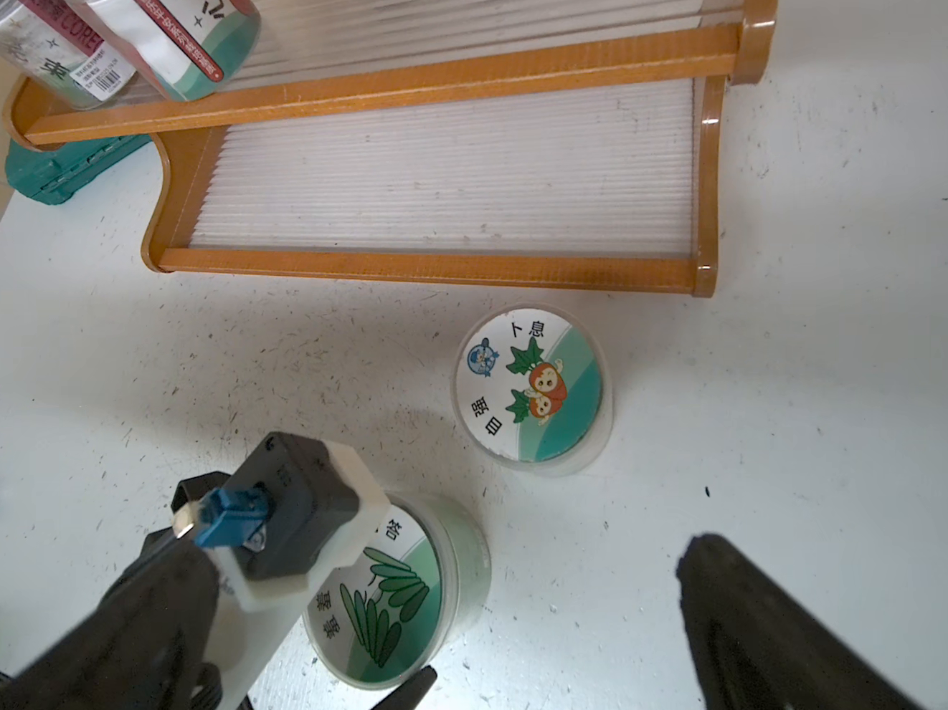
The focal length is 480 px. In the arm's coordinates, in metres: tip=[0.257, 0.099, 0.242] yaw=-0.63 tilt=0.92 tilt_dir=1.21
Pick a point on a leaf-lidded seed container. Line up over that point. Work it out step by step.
Leaf-lidded seed container: pixel (392, 594)
Where the gripper would land: (563, 537)
Error right in the picture ≈ -0.077 m
Error up in the picture ≈ -0.024 m
Picture right, in the arm's axes = (cos(yaw), sin(yaw)) = (cos(-0.63), sin(-0.63)) = (0.808, -0.589)
Picture up, in the arm's axes = (-sin(yaw), cos(yaw)) = (0.589, 0.808)
Move = error right · picture right + error up · picture up = -0.077 · (0.808, -0.589) + (-0.024) · (0.589, 0.808) = (-0.076, 0.026) m
Target = tip + move = (0.257, 0.099) + (-0.076, 0.026) = (0.181, 0.125) m
Distance to move = √((-0.076)² + 0.026²) = 0.080 m
Lined up before the move (within 0.02 m)? 0.080 ≥ 0.02, so no
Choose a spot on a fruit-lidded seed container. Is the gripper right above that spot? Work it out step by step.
Fruit-lidded seed container: pixel (529, 390)
Where the gripper would land: (563, 537)
Error right in the picture ≈ -0.002 m
Error up in the picture ≈ 0.067 m
Picture right, in the arm's axes = (cos(yaw), sin(yaw)) = (cos(-0.63), sin(-0.63)) = (0.808, -0.589)
Picture up, in the arm's axes = (-sin(yaw), cos(yaw)) = (0.589, 0.808)
Move = error right · picture right + error up · picture up = -0.002 · (0.808, -0.589) + 0.067 · (0.589, 0.808) = (0.038, 0.055) m
Target = tip + move = (0.257, 0.099) + (0.038, 0.055) = (0.295, 0.154) m
Distance to move = √(0.038² + 0.055²) = 0.067 m
Lined up (within 0.02 m)? 0.067 ≥ 0.02, so no
